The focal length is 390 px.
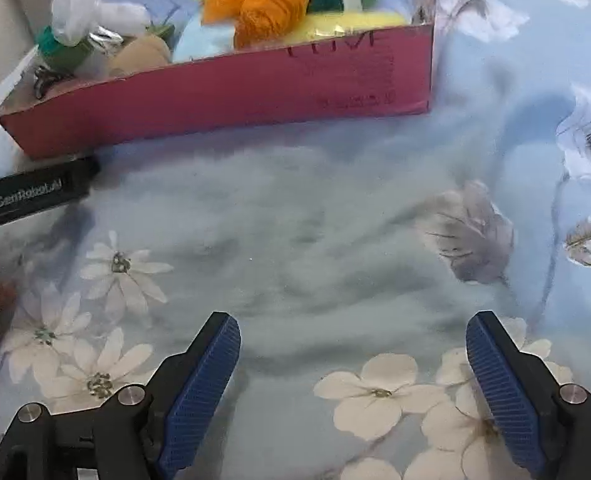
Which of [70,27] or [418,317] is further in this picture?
[70,27]

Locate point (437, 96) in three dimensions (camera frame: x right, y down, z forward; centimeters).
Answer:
(7.2, -7.4, 17.9)

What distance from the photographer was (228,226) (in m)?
0.173

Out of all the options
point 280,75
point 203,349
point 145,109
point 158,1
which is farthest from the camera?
point 158,1

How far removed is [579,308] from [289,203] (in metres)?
0.131

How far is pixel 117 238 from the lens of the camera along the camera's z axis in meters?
0.184

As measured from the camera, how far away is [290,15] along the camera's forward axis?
183 millimetres

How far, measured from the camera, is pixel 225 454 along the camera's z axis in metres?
0.117

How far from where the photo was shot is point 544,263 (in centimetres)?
13.1

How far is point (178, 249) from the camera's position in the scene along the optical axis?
0.171 meters

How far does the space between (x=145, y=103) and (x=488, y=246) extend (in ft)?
0.606

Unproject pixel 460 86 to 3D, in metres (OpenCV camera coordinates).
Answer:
(0.084, -0.080, 0.175)

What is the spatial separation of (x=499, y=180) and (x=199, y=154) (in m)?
0.150

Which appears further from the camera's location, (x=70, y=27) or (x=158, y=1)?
(x=158, y=1)

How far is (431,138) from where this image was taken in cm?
17.0

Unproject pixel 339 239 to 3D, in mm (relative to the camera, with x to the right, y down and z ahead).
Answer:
(18, 0, 159)

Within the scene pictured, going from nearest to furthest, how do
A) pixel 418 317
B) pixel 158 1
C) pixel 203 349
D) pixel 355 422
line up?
pixel 203 349
pixel 355 422
pixel 418 317
pixel 158 1

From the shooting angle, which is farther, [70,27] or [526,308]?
[70,27]

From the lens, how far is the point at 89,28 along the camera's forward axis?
0.597ft

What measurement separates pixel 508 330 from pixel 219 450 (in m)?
0.114

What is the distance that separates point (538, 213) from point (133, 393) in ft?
0.519

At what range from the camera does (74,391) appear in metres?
0.141

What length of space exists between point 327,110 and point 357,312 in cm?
10.3
